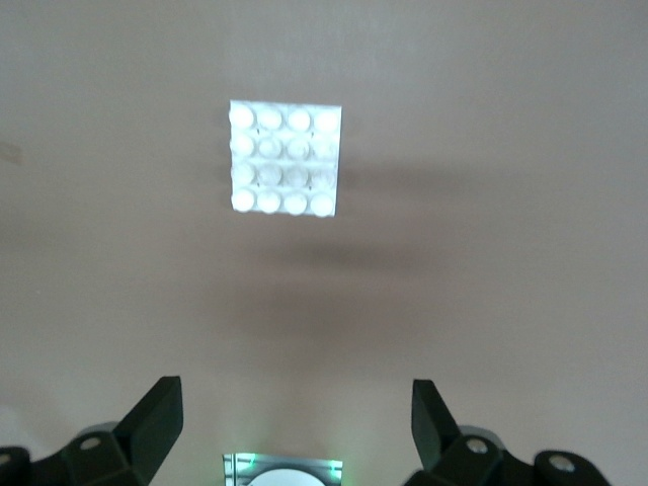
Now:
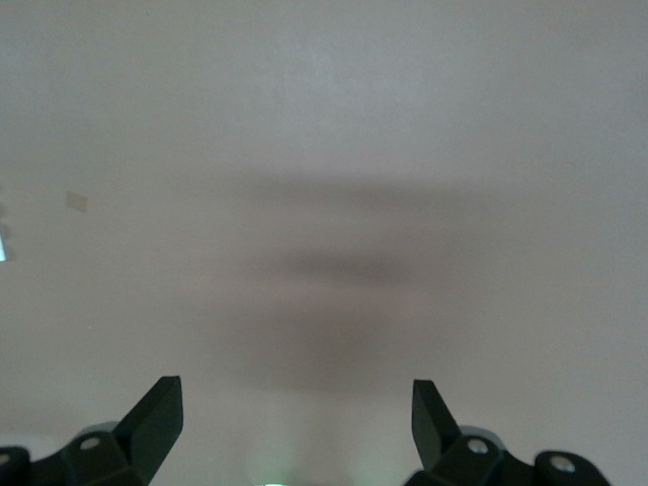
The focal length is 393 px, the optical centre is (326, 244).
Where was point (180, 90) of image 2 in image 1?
[108, 15]
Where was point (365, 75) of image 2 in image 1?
out of view
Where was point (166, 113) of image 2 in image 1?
[94, 44]
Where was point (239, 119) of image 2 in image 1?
[178, 50]
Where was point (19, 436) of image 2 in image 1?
out of view
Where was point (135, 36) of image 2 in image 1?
out of view
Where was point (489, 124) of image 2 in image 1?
[466, 50]
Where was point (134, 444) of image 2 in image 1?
on the gripper
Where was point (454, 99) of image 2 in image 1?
[424, 21]
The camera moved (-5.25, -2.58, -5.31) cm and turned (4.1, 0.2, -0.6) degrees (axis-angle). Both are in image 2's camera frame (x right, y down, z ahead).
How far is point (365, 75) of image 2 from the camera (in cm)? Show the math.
Match in image 1: out of view, so can't triangulate
Depth ≈ 47.5 cm
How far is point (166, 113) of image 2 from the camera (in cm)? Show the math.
Match in image 1: (94, 44)
Lens distortion: small
Corrected for the turn = (94, 44) rotated by (-4.1, -0.2, 0.6) degrees = (102, 76)
Parallax in x = 102 - 166 = -64 px
Pixels from centre = 102 - 326 = -224 px
Depth = (focal length · move right - pixels from centre · move ahead) / parallax = (393 · (-5.25) - (-224) · (-5.31)) / (-64) = (-2063.25 - 1189.44) / (-64) = -3252.69 / (-64) = 50.8 cm
